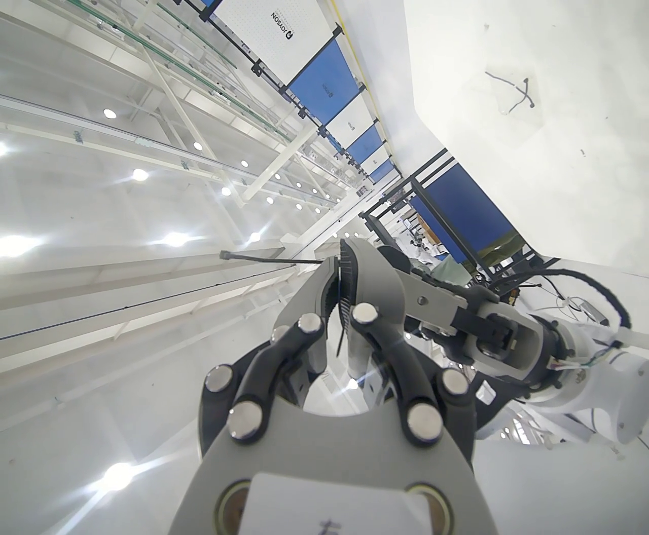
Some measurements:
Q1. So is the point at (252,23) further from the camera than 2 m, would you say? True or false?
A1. True

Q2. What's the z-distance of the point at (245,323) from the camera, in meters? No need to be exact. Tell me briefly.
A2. That's 4.2 m.

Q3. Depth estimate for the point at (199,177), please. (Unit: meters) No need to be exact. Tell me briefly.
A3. Approximately 4.6 m.

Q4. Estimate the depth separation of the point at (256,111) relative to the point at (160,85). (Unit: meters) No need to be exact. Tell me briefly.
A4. 1.3 m more distance.

